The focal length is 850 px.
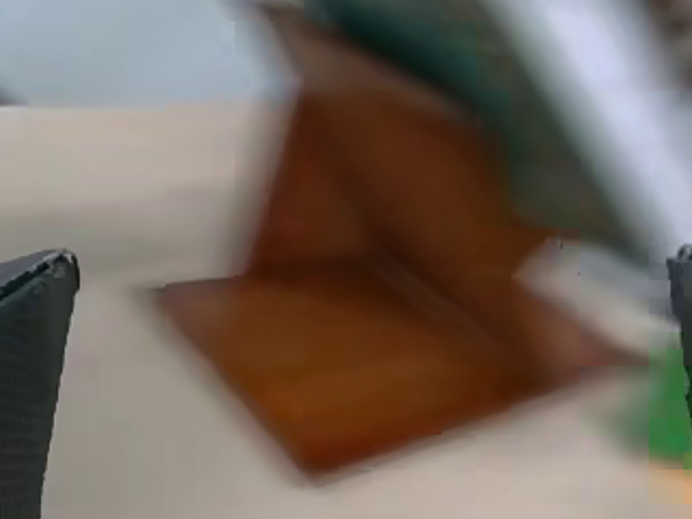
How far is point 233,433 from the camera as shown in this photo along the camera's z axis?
394 mm

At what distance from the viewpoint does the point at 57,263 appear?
9.6 centimetres

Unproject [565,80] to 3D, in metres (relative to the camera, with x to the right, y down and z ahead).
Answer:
(0.067, -0.055, 0.261)

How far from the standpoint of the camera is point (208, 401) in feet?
1.34

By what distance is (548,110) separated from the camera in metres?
0.28

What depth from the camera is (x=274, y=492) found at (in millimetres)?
370

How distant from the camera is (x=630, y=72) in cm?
27.2

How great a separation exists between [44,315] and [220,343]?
0.35m

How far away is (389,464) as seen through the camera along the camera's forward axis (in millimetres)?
408

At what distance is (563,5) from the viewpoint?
252 mm

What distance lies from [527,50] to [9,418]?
21.4 centimetres

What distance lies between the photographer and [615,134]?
0.27 meters

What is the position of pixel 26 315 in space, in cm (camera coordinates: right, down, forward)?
(-3.3, 0.6, 8.5)

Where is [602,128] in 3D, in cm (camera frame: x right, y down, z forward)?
(8.1, -4.2, 27.1)
